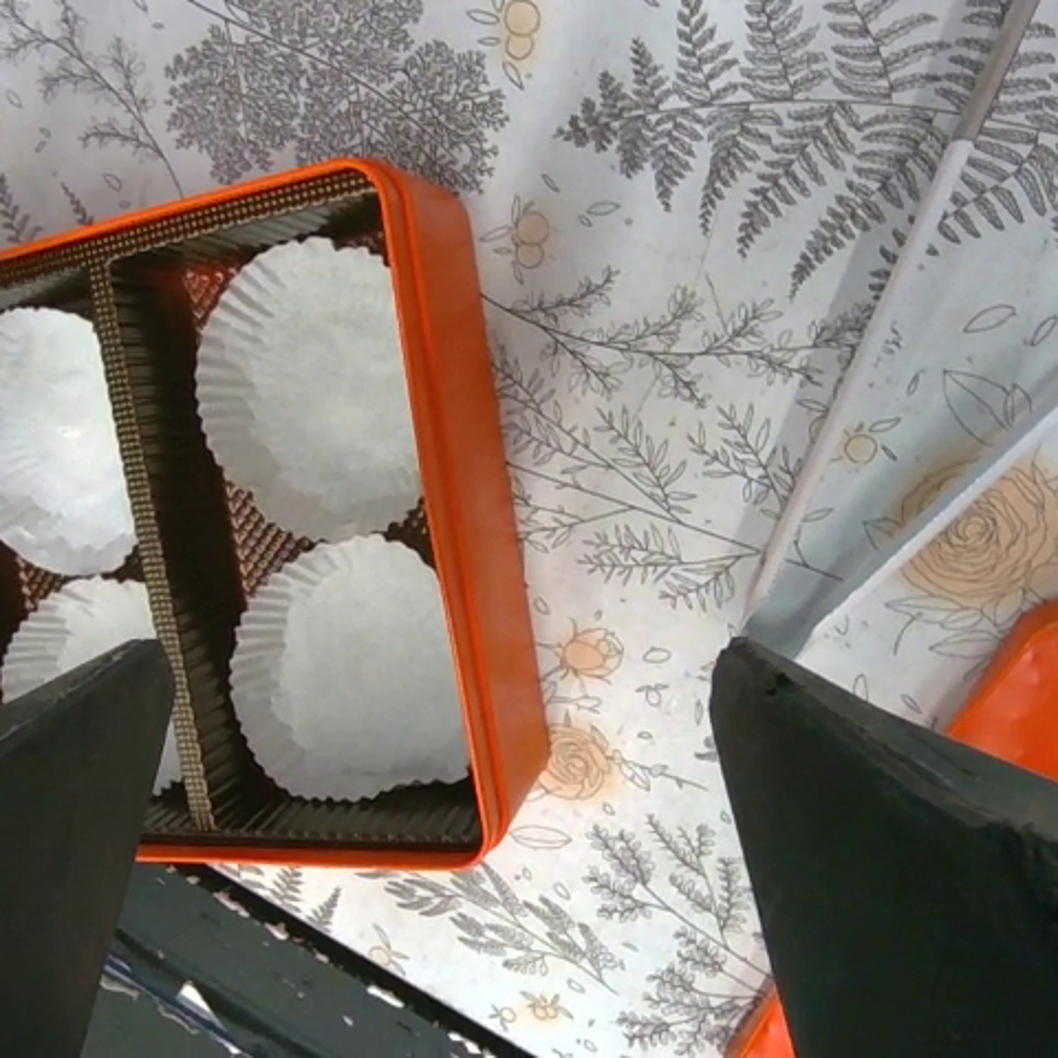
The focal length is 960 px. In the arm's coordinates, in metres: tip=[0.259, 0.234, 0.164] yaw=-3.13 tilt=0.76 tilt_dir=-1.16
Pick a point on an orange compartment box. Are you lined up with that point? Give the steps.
Orange compartment box: at (137, 270)
Where the gripper would land if it went straight down: (622, 508)
Offset right in the image ~ -0.147 m
Offset up in the image ~ 0.074 m
Image right, in the arm's axes = (cos(yaw), sin(yaw)) = (cos(-3.13), sin(-3.13)) = (-1.000, -0.012)
Image up, in the arm's axes = (-sin(yaw), cos(yaw)) = (0.012, -1.000)
Move = offset right * image right + offset up * image up = -0.147 * (-1.000, -0.012) + 0.074 * (0.012, -1.000) = (0.148, -0.072) m
Target = tip + move = (0.259, 0.234) + (0.148, -0.072) = (0.407, 0.162) m
Distance to move = sqrt(0.148**2 + (-0.072)**2) = 0.165 m
Lined up (within 0.02 m)? 0.165 >= 0.02, so no
